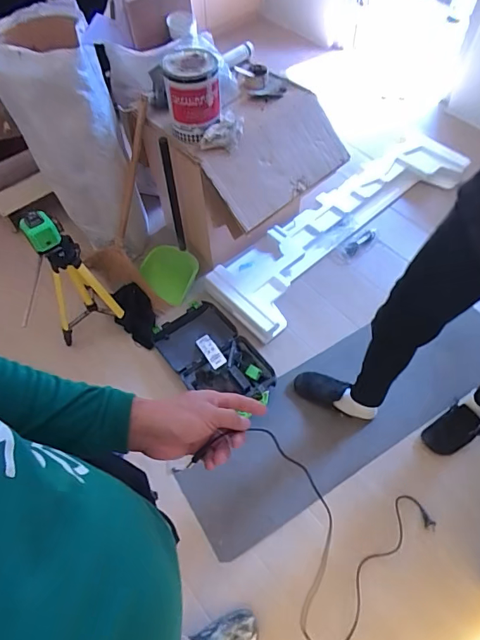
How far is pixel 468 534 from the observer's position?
128.6 centimetres

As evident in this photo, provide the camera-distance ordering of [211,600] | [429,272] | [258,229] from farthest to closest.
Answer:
[258,229], [211,600], [429,272]

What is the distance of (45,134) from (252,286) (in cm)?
85.6

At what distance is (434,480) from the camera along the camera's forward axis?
4.504 feet

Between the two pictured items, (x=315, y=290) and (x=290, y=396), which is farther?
(x=315, y=290)

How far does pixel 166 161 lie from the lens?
1454mm

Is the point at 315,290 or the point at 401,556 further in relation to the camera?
the point at 315,290

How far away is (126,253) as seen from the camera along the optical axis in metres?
1.757

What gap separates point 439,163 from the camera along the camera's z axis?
194.4cm

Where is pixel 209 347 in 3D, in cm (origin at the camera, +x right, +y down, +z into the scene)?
(-10.7, 9.8, 154.9)

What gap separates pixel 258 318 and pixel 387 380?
53.1 cm

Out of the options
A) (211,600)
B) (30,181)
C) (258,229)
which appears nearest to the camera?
(211,600)

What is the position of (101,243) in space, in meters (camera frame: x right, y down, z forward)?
(-0.585, -0.324, 1.826)

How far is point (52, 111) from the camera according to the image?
4.279 ft

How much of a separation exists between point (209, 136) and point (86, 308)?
2.457ft

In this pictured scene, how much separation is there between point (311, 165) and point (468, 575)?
4.356 ft

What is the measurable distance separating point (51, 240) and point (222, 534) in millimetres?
1006

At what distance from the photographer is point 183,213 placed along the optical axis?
162.7cm

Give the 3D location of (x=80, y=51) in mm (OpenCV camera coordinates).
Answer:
(-452, -758, 1227)

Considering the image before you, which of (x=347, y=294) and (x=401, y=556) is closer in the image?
(x=401, y=556)

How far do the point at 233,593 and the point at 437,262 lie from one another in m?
1.047

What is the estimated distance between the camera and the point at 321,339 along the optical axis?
1.634 metres

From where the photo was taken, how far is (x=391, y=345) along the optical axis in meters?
1.101
